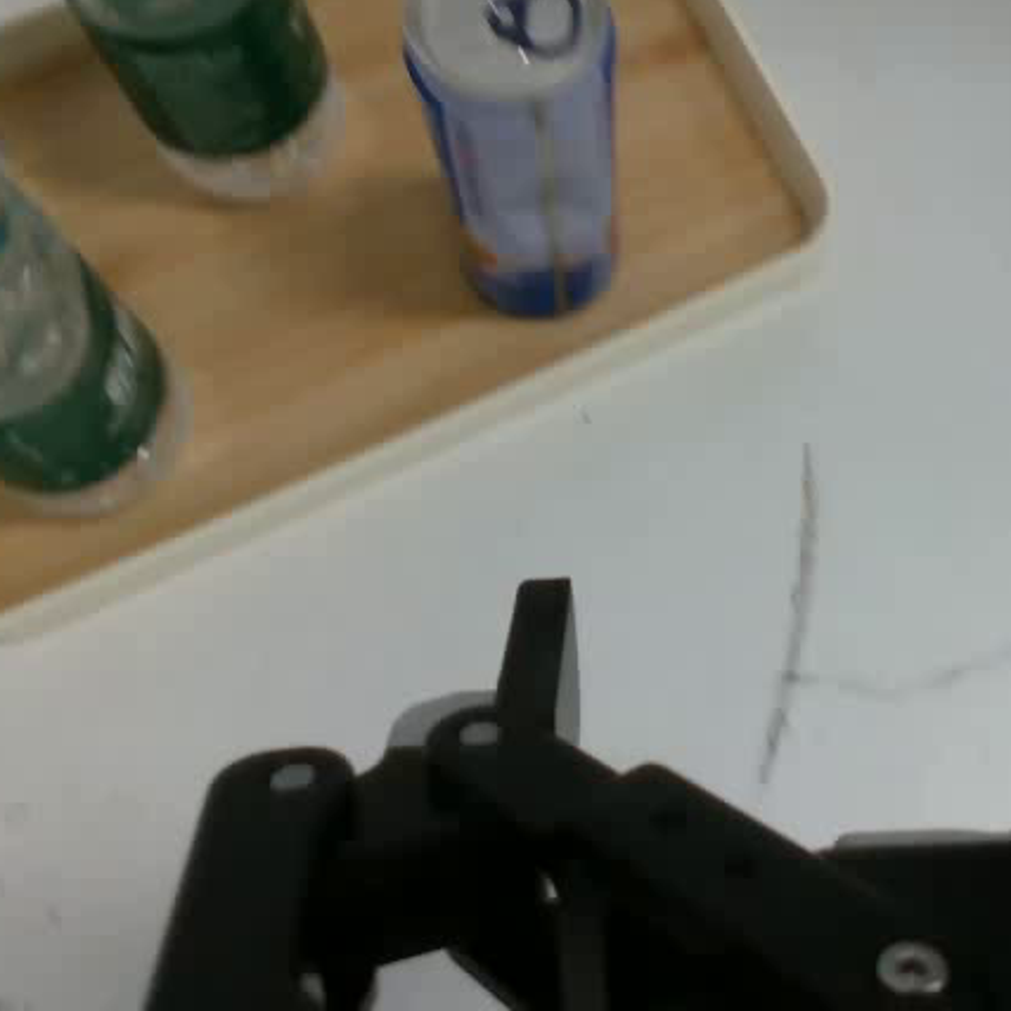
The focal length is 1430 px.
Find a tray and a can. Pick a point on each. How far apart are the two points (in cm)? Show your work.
Tray: at (699, 252), depth ≈ 48.5 cm
Can: at (517, 114), depth ≈ 35.2 cm
Difference in the image plane ≈ 5.2 cm
Depth difference = 48.5 - 35.2 = 13.3 cm
Straight-line distance = √(difference in the image plane² + depth difference²) = √(5.2² + 13.3²) = 14.3 cm
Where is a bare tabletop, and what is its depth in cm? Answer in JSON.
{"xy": [957, 349], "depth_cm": 47.5}
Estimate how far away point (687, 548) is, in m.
0.452
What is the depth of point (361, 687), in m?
0.435
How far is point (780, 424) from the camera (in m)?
0.466
